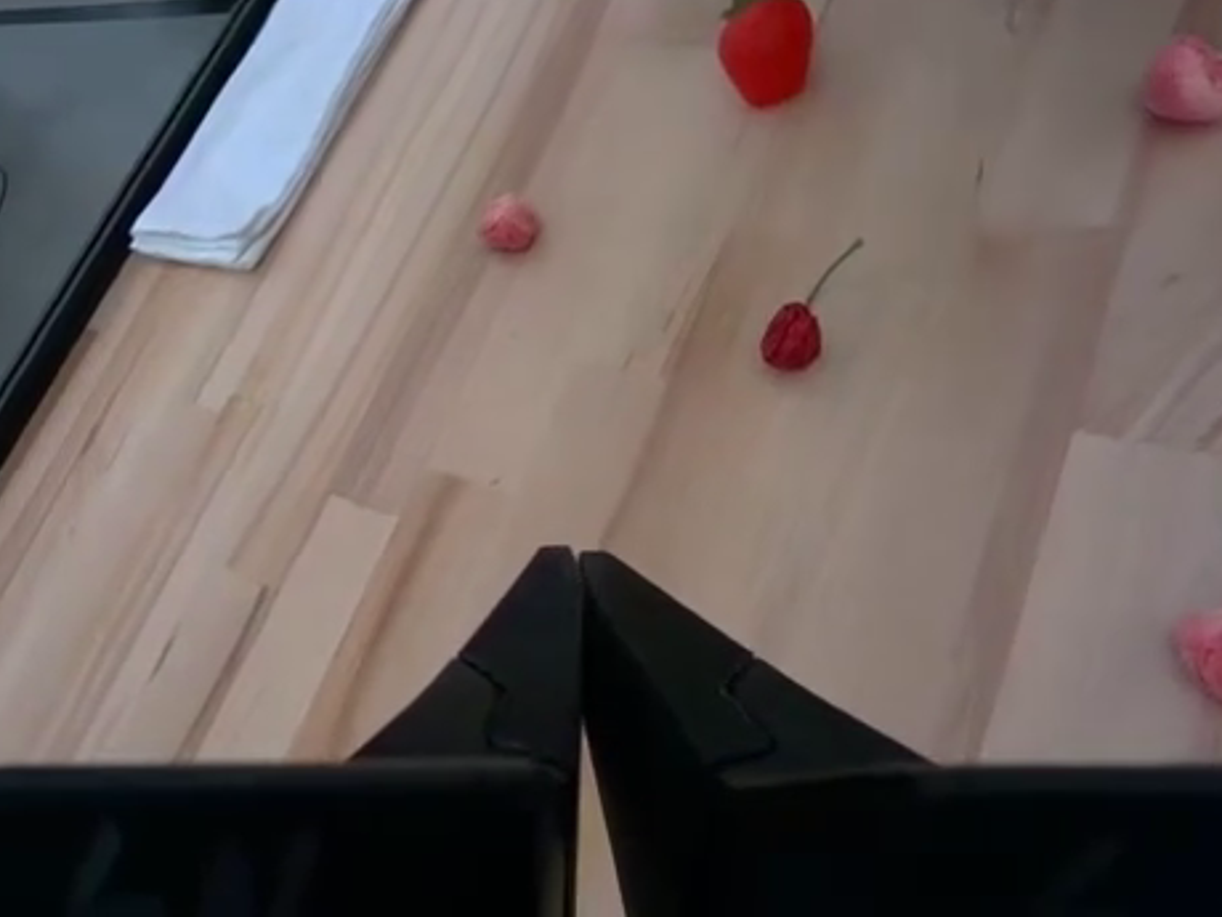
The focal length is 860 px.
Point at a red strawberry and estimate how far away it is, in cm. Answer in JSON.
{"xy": [766, 41], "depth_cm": 38.0}
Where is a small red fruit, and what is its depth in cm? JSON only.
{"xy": [795, 330], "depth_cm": 32.1}
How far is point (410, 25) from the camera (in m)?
0.538
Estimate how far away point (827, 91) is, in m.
0.383
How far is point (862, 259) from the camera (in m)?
0.342
